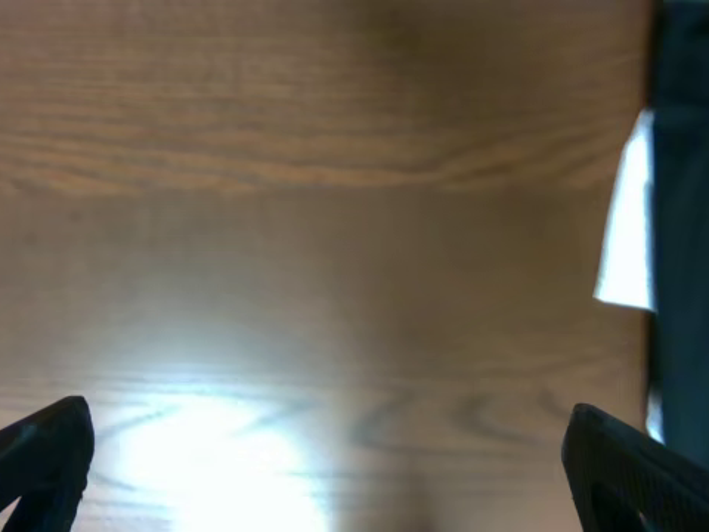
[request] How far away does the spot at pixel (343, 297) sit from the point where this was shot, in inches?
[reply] Approximately 16.1 in.
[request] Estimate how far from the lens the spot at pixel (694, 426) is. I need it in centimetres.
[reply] I'd say 43.3 cm.
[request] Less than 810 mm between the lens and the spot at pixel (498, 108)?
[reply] Yes
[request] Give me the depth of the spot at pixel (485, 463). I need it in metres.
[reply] Its depth is about 0.433 m.
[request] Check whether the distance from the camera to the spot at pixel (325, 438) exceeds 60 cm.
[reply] No
